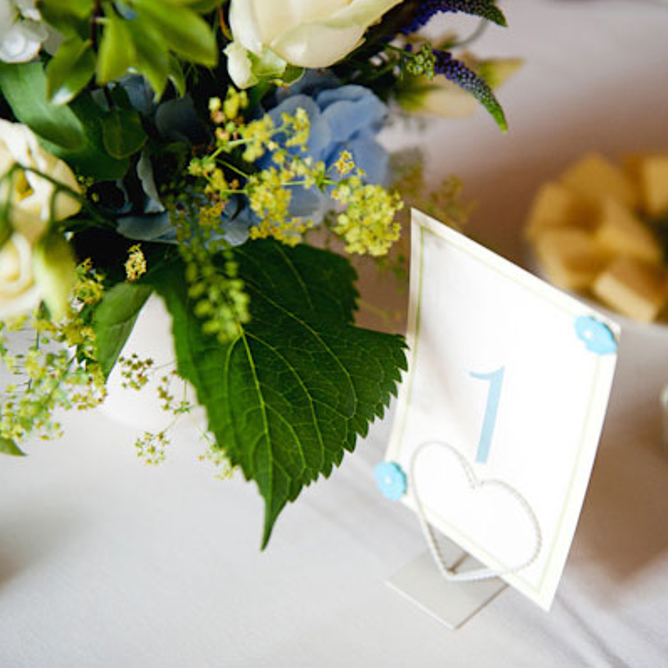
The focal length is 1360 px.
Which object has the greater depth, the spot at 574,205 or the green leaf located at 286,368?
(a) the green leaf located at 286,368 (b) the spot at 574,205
(b) the spot at 574,205
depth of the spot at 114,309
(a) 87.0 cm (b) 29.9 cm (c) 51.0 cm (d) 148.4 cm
(c) 51.0 cm
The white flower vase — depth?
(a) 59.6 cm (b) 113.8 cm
(a) 59.6 cm
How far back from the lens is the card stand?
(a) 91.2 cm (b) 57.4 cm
(b) 57.4 cm
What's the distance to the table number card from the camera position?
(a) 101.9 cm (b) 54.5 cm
(b) 54.5 cm
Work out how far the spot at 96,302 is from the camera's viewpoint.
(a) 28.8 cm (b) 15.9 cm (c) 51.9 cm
(c) 51.9 cm
